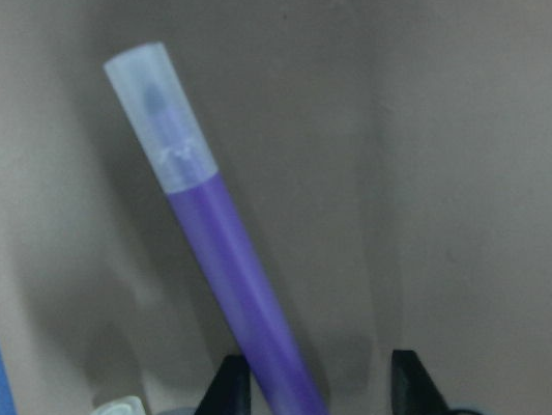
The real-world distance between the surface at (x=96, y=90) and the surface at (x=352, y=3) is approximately 7.2cm.
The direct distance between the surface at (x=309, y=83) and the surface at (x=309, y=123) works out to 1.1cm.
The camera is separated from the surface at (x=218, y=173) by 13.4cm.
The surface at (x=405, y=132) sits 14.1cm from the camera.
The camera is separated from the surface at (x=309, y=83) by 13.3cm.
